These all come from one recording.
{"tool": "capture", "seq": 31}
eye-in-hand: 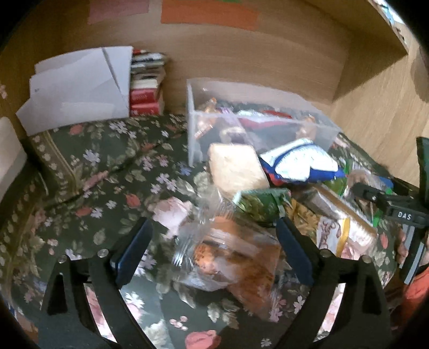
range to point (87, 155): 7.2 inches
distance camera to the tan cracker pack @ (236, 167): 6.8 inches
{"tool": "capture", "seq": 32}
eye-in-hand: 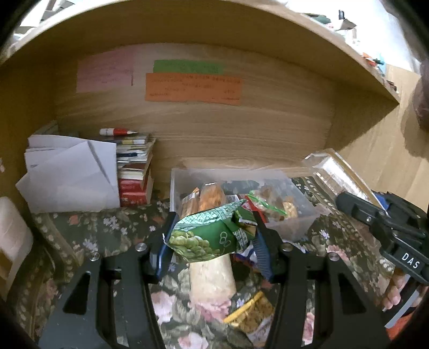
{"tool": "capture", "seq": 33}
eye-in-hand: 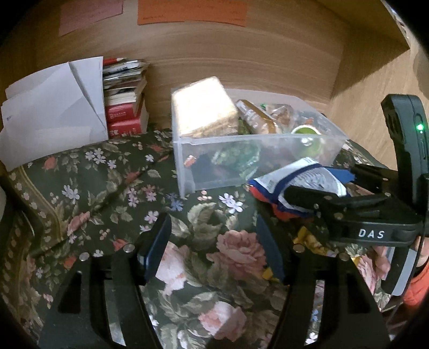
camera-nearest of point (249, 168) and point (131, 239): point (131, 239)
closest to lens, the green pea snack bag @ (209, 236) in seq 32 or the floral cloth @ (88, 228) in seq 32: the green pea snack bag
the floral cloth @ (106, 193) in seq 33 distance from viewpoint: 6.2 inches
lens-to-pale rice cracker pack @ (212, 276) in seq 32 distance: 7.1 inches
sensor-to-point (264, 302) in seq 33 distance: 3.9 inches
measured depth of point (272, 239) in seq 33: 3.2 inches
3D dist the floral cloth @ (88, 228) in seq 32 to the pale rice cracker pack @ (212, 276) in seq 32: 8.1 inches
